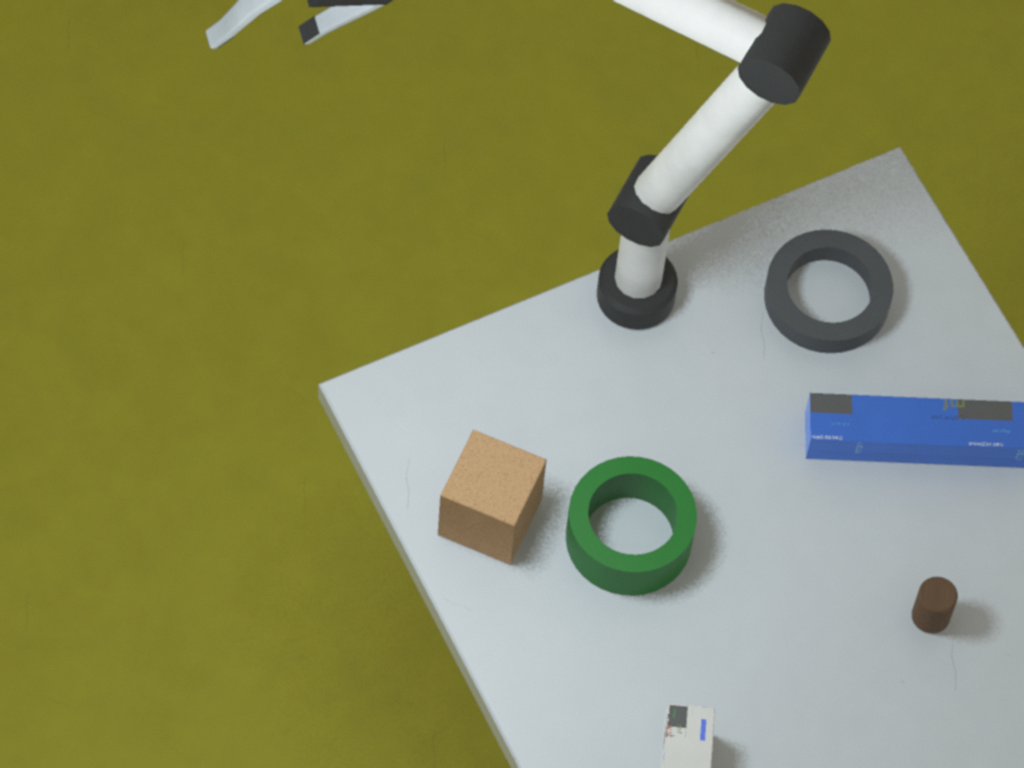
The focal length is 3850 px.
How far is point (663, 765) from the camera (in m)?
3.141
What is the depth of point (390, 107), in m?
4.485
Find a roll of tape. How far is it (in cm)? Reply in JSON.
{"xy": [643, 487], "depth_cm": 328.7}
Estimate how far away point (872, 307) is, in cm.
338.0
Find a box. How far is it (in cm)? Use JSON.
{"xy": [491, 497], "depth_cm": 321.6}
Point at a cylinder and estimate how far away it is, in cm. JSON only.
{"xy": [934, 605], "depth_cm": 322.4}
